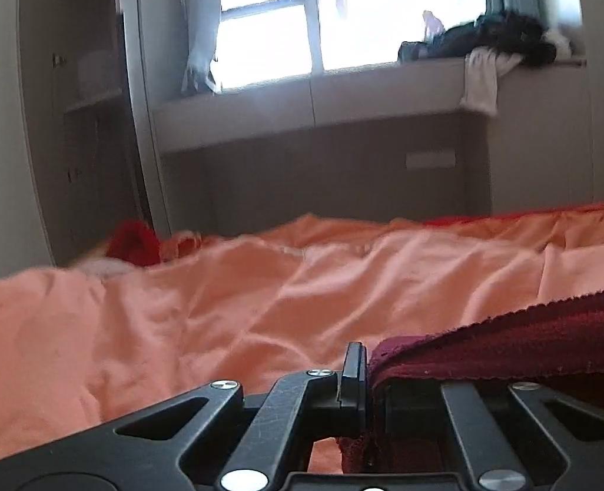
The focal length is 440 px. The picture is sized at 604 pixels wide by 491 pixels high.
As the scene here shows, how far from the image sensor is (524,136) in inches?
61.44

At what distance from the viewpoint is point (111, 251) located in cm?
117.8

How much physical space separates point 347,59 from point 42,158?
170.7cm

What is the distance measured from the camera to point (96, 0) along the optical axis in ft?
6.574

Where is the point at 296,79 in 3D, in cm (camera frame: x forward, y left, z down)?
(166.7, 3.5, -65.3)

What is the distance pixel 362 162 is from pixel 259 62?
82.0cm

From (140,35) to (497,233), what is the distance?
5.296 ft

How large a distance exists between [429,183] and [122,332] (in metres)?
1.915

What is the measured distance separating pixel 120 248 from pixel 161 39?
1.187m

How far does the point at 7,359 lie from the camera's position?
505mm

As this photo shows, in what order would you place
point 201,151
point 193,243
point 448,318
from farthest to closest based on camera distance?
point 201,151, point 193,243, point 448,318

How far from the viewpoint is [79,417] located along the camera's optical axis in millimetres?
396

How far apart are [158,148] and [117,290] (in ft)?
4.044

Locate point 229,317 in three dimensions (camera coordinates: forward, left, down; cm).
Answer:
(55.5, 9.3, 9.1)

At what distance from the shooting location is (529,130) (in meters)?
1.549

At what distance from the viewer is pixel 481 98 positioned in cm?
148.5

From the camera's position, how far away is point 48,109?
176.9 centimetres

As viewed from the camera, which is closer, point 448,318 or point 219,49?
point 448,318

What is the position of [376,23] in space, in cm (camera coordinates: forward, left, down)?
(227.6, -38.4, -127.1)

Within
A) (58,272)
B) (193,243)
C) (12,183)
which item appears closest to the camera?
(58,272)

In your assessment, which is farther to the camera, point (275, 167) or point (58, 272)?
point (275, 167)

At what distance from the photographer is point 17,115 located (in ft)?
5.192
